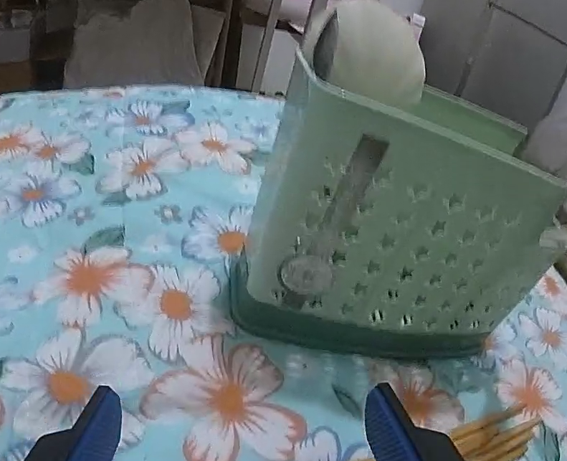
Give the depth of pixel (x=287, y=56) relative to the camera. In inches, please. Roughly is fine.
69 inches
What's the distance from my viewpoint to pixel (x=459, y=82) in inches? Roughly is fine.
73 inches
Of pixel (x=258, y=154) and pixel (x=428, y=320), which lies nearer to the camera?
pixel (x=428, y=320)
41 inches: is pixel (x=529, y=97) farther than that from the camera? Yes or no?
yes
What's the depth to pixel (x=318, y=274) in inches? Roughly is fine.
9 inches
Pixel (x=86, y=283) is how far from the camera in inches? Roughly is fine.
9 inches
